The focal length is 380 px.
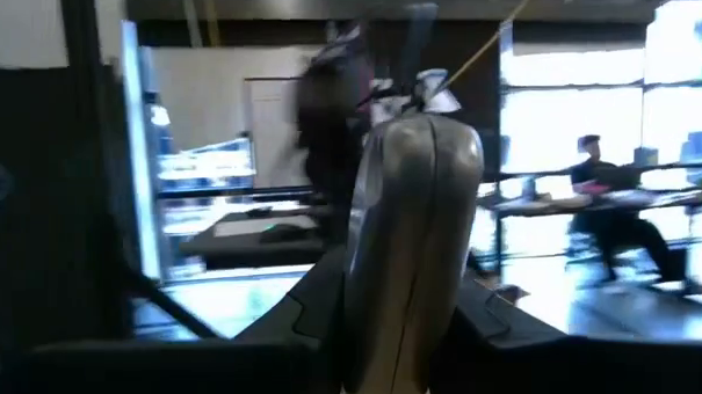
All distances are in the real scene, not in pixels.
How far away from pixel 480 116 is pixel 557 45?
936mm

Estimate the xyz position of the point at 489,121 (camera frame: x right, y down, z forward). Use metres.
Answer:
(1.176, -0.648, 3.222)

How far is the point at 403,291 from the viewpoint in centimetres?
6.9

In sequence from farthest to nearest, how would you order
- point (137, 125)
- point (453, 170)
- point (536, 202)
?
point (137, 125) → point (536, 202) → point (453, 170)

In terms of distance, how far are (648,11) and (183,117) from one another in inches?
158.26

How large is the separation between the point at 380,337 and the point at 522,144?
142.09 inches

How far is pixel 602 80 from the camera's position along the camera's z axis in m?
3.33

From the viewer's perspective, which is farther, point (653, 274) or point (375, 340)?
point (653, 274)

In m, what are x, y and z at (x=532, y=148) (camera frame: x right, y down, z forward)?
(1.594, -0.424, 3.327)

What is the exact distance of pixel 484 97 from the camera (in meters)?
3.21

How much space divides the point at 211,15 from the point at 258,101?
0.77 metres

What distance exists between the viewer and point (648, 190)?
7.705 feet

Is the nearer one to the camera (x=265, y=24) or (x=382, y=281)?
(x=382, y=281)

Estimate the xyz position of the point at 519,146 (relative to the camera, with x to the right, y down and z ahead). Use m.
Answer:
(1.476, -0.443, 3.316)

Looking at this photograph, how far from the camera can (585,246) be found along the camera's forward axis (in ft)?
10.44

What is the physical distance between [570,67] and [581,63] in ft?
0.37

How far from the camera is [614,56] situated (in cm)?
331.4

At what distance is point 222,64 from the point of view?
3.00 m

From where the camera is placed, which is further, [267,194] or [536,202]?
[267,194]

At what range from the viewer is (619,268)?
116.85 inches

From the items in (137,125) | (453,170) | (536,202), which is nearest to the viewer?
(453,170)

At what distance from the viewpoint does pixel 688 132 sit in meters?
3.30

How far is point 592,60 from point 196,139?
3.45m
